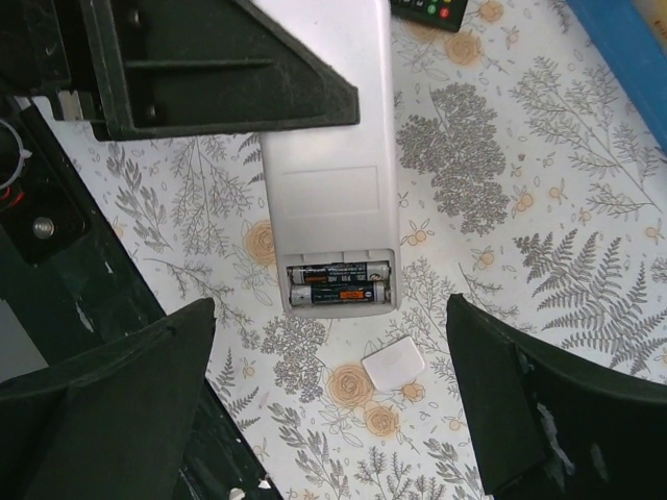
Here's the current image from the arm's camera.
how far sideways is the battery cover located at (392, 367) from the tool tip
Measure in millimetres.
Looks like 52 mm right.

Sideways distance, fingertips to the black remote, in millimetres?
It's 90 mm right.

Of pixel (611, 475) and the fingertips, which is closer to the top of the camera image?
The fingertips are nearer the top of the camera image than pixel (611, 475).

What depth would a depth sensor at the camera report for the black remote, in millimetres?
That's 333 mm.

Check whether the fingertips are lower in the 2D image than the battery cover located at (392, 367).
No.

